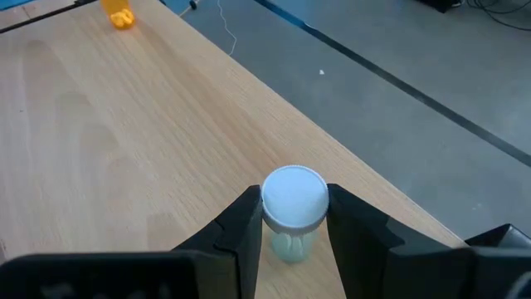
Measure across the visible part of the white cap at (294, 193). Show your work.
Actual size ≈ 2.6 cm
Edges: (294, 165), (294, 234)
Size in the image = 234 − 165 = 69 px
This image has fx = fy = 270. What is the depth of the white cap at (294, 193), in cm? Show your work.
Depth = focal length × actual size ÷ size in the image = 270 × 2.6 ÷ 69 = 10.2 cm
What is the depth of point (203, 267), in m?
0.039
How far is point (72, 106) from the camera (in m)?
0.202
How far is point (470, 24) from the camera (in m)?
1.995
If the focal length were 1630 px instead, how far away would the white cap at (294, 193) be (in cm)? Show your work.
Depth = focal length × actual size ÷ size in the image = 1630 × 2.6 ÷ 69 = 61.4 cm
